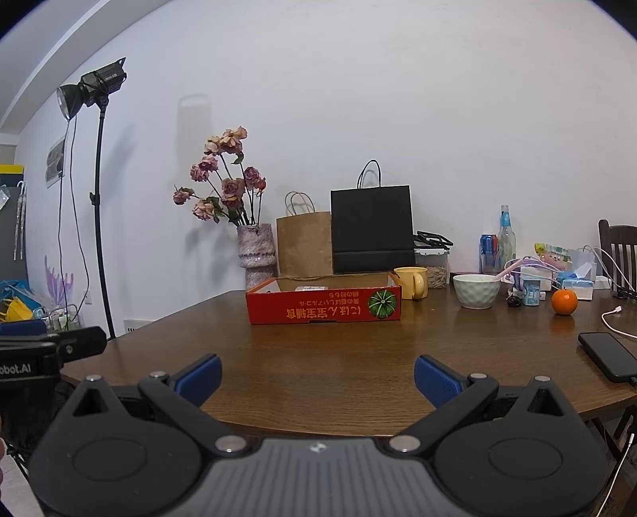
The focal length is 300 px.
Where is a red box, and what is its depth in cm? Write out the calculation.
Pixel: (370, 297)
Endpoints: (246, 301), (400, 296)
Apparent size = √((400 − 246)² + (301 − 296)²) = 154 px
Actual size ≈ 32.3 cm
Distance from the camera = focal length × actual size ÷ apparent size = 300 × 32.3 ÷ 154 = 62.9 cm
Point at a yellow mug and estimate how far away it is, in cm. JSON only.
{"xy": [412, 278], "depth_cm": 75.4}
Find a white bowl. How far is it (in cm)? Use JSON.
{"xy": [476, 291], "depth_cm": 59.5}
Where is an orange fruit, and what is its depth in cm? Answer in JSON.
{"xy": [562, 300], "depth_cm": 47.3}
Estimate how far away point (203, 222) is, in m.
1.154
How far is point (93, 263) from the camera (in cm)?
138.8
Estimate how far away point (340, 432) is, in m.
0.255
